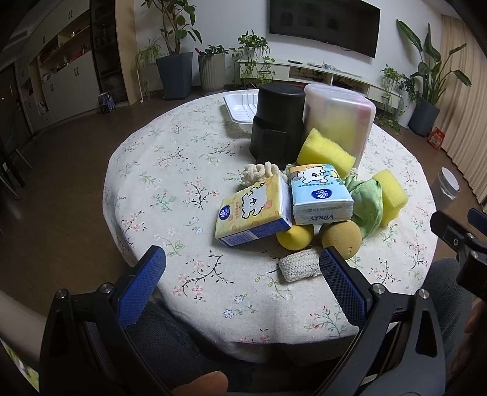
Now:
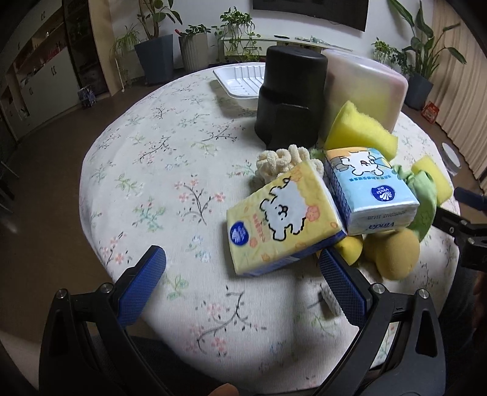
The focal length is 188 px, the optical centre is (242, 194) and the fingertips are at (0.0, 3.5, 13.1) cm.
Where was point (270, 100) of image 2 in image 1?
[259, 126]
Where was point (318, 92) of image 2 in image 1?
[296, 121]
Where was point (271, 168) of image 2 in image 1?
[250, 178]
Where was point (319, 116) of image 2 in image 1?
[298, 139]
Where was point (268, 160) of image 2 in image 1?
[248, 172]
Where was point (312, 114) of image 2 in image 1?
[290, 138]
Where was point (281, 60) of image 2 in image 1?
[268, 97]
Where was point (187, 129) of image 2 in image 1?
[198, 144]
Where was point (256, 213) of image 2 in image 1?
[238, 201]
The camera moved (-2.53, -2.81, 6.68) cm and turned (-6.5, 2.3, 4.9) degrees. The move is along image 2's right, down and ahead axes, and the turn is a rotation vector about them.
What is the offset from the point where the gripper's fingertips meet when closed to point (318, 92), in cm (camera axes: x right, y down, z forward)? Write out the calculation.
Match in image 1: (296, 121)
Lens distortion: too large to triangulate
Depth by eye ≈ 16.7 cm
Right of the camera ≈ 8.1 cm
Down from the camera ≈ -10.8 cm
Offset = (right, down, depth) − fingertips = (8.1, -10.8, 16.7) − (0.0, 3.5, 13.1) = (8.1, -14.3, 3.6) cm
Between the fingers? no
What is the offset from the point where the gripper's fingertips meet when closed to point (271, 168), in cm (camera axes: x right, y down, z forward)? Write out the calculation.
Match in image 1: (250, 178)
Lens distortion: small
With the camera's turn undone = (250, 178) rotated by (6.5, -2.3, -4.9) degrees = (240, 156)
Shift in x = 240 − 271 = -31 px
Pixels from centre = 240 − 242 = -2 px
Depth = (focal length × move right − pixels from centre × move ahead) ÷ shift = (188 × (-2.53) − (-2) × 6.68) ÷ (-31) = (-475.64 − (-13.36)) ÷ (-31) = -462.28 ÷ (-31) = 14.9 cm
Right of the camera = (x − centre x) × depth ÷ focal length = (271 − 242) × 14.9 ÷ 188 = 2.3 cm
Down from the camera = (y − centre y) × depth ÷ focal length = (168 − 194) × 14.9 ÷ 188 = -2.1 cm
Offset = (right, down, depth) − fingertips = (2.3, -2.1, 14.9) − (0.0, 3.5, 13.1) = (2.3, -5.6, 1.8) cm
Between the fingers? no
